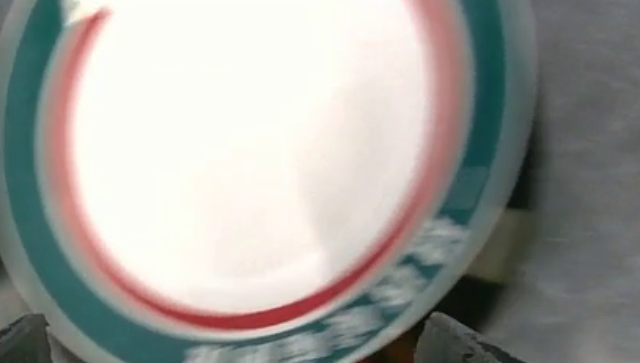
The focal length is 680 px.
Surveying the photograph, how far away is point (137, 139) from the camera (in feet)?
0.882

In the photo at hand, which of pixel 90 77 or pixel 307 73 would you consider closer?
pixel 307 73

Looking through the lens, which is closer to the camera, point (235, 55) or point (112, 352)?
point (112, 352)

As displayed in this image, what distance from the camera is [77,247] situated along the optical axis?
25.5 cm

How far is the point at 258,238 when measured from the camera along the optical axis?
243 mm

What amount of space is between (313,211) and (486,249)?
0.192 ft

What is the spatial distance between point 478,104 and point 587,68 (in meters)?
0.069

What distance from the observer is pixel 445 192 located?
213 mm

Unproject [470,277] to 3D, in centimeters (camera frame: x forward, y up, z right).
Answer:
(23.1, -3.2, 4.9)

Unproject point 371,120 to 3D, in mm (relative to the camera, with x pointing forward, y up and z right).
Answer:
(233, 20, 16)

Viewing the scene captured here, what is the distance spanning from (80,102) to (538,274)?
7.39 inches

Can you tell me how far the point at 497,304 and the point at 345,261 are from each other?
0.063m

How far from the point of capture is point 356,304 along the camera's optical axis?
0.707 feet

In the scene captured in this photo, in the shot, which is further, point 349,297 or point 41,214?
point 41,214

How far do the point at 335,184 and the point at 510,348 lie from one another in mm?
86

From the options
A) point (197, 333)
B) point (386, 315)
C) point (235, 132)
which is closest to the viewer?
point (386, 315)

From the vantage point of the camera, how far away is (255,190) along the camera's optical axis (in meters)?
0.248

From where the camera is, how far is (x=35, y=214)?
258 millimetres

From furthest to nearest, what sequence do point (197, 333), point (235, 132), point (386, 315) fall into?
point (235, 132) → point (197, 333) → point (386, 315)

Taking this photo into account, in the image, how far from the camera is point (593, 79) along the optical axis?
258 millimetres

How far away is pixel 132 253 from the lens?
0.833 ft

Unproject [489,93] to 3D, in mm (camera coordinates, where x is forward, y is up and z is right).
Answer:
(211, 25, 49)

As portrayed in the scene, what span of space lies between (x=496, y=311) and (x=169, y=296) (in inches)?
4.68
